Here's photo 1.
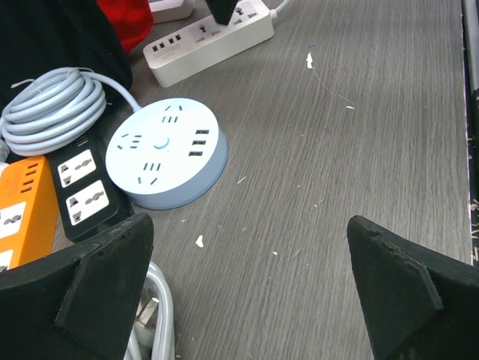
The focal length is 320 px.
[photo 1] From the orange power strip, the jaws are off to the right as seen in the photo.
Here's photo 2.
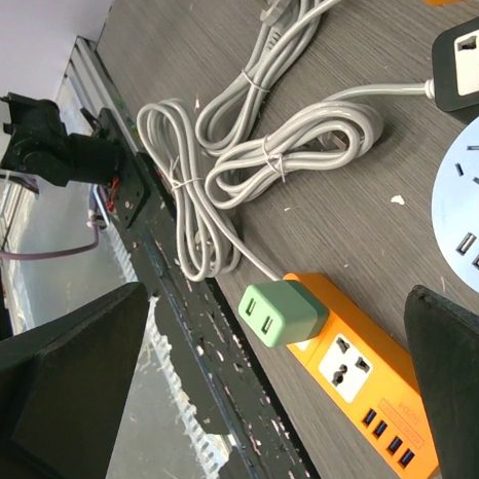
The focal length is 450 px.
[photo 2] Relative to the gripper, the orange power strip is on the right.
